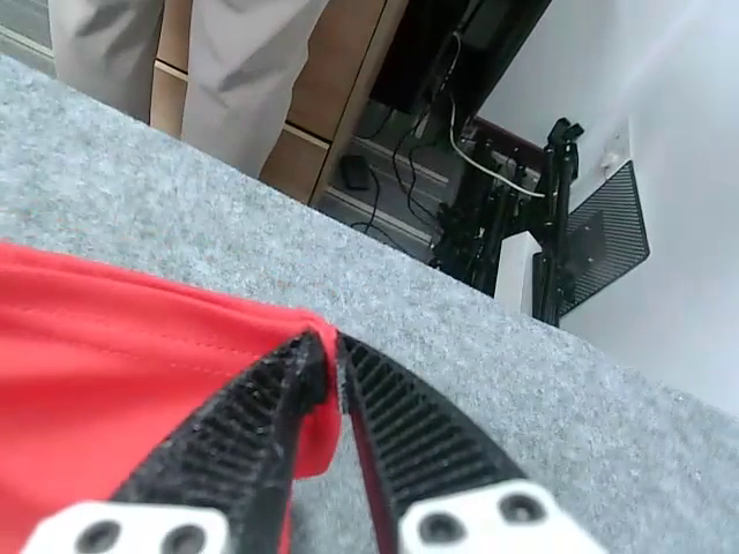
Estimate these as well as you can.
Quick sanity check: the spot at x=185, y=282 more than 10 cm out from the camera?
yes
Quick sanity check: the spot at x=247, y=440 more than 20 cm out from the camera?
no
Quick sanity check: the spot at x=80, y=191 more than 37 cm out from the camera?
no
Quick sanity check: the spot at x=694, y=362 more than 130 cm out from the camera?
no
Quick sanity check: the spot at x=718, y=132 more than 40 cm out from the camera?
yes
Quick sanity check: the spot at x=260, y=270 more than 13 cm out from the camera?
yes
